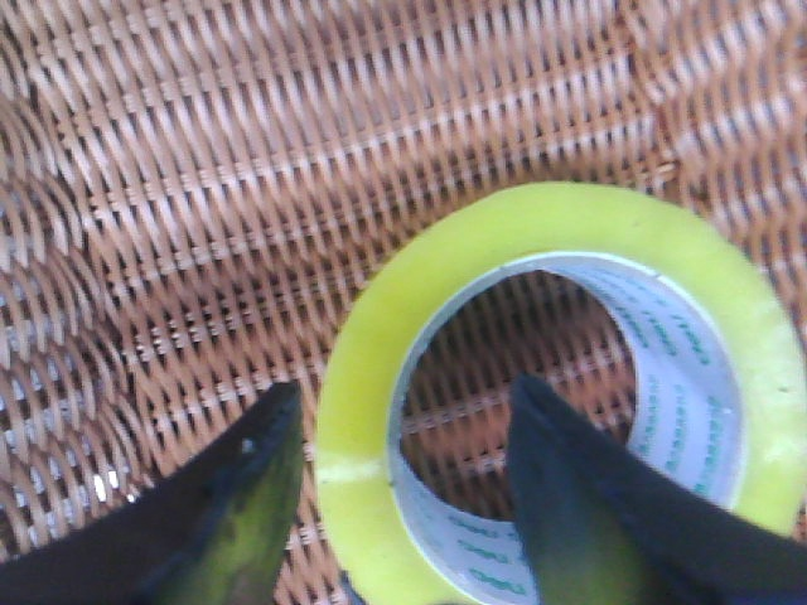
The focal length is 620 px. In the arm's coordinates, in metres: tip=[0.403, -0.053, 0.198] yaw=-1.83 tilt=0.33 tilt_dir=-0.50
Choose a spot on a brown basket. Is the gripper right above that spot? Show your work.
Brown basket: pixel (217, 164)
Spot straight below the gripper: (393, 427)
Gap right in the image ≈ -0.048 m
Gap up in the image ≈ 0.062 m
Image right, in the arm's axes = (cos(yaw), sin(yaw)) = (cos(-1.83), sin(-1.83)) = (-0.256, -0.967)
Image up, in the arm's axes = (-sin(yaw), cos(yaw)) = (0.967, -0.256)
Move = gap right × image right + gap up × image up = -0.048 × (-0.256, -0.967) + 0.062 × (0.967, -0.256) = (0.072, 0.031) m
Target = tip + move = (0.403, -0.053) + (0.072, 0.031) = (0.475, -0.022) m
Distance to move = √(0.072² + 0.031²) = 0.078 m
Lined up (within 0.02 m)? 0.078 ≥ 0.02, so no
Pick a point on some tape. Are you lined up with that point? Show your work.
Tape: pixel (721, 410)
Spot straight below the gripper: (393, 427)
Gap right in the image ≈ 0.078 m
Gap up in the image ≈ 0.004 m
Image right, in the arm's axes = (cos(yaw), sin(yaw)) = (cos(-1.83), sin(-1.83)) = (-0.256, -0.967)
Image up, in the arm's axes = (-sin(yaw), cos(yaw)) = (0.967, -0.256)
Move = gap right × image right + gap up × image up = 0.078 × (-0.256, -0.967) + 0.004 × (0.967, -0.256) = (-0.016, -0.076) m
Target = tip + move = (0.403, -0.053) + (-0.016, -0.076) = (0.387, -0.129) m
Distance to move = √((-0.016)² + (-0.076)²) = 0.078 m
Lined up (within 0.02 m)? 0.078 ≥ 0.02, so no
